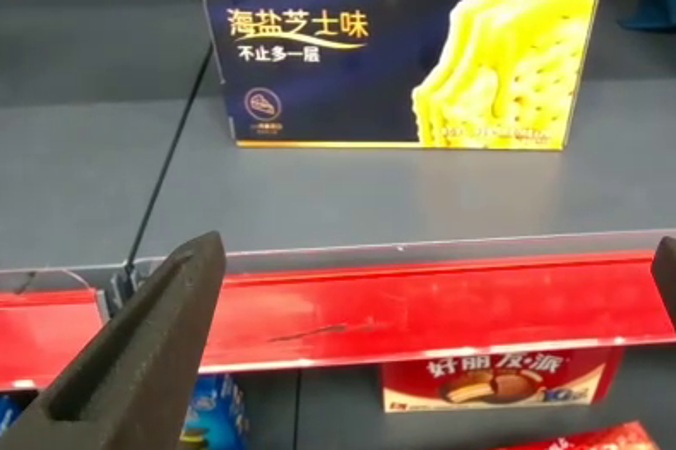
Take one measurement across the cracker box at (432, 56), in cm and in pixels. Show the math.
True size ≈ 15.5 cm
Opposite edges: (214, 56), (584, 56)
Size in pixels = 584 - 214 = 370 px
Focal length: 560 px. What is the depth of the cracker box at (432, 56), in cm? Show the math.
Depth = focal length × true size / size in pixels = 560 × 15.5 / 370 = 23.5 cm
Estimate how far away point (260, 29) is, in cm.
22.8
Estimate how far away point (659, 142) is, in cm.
26.9
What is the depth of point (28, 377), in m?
0.225
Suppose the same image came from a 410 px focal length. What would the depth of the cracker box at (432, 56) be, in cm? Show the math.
Depth = focal length × true size / size in pixels = 410 × 15.5 / 370 = 17.2 cm
